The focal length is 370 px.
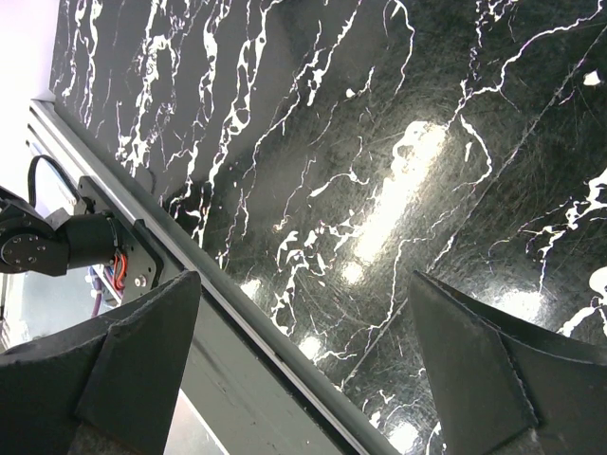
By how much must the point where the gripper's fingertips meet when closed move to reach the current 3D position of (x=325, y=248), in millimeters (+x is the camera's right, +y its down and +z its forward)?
(16, -6, 135)

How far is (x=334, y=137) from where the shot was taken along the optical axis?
26.9 centimetres

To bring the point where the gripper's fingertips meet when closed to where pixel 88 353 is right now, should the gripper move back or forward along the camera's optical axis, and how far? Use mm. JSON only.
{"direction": "back", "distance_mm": 75}

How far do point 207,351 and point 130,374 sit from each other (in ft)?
1.01

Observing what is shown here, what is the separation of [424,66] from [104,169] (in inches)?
16.72

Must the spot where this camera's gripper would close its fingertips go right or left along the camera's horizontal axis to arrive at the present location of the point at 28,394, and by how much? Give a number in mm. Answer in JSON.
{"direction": "left", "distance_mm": 43}

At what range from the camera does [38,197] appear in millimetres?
613

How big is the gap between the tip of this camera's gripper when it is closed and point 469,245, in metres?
0.12

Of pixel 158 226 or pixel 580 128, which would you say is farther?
pixel 158 226

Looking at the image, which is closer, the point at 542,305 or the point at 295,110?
the point at 542,305

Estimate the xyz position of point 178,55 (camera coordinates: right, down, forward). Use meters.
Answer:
(-0.126, -0.173, 0.361)

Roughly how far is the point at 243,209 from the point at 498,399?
0.28m

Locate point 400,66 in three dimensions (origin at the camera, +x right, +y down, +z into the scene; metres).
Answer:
(0.059, -0.105, 0.235)

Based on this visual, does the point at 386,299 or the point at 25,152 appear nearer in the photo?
the point at 386,299

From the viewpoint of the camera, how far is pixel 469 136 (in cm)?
21.6

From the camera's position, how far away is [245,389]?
0.35 metres

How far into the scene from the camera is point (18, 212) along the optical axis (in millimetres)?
356

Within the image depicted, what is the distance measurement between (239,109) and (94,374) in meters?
0.28

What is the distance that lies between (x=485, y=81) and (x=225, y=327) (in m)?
0.30

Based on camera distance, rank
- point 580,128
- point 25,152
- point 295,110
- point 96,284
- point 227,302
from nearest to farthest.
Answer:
point 580,128 < point 295,110 < point 227,302 < point 96,284 < point 25,152

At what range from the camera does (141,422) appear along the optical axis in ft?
0.32

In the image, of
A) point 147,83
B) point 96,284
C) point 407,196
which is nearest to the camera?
point 407,196

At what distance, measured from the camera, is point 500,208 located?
21.0 cm

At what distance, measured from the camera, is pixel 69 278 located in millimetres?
578

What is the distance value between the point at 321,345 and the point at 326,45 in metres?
0.23

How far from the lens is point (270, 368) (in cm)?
33.5

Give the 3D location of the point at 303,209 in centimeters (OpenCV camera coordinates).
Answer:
(-0.3, -1.8, 29.3)
